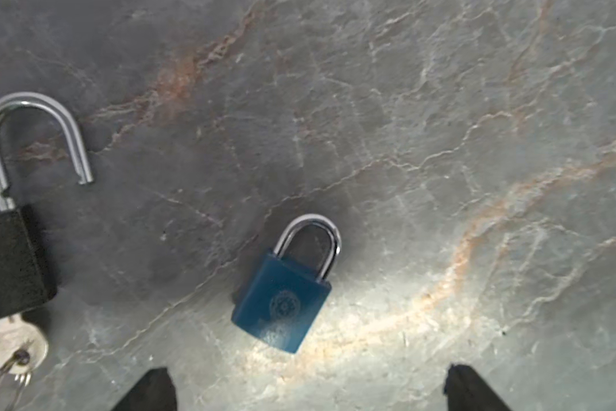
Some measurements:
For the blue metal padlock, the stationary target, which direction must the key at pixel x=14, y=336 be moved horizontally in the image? Right.
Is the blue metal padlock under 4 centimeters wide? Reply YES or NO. YES.
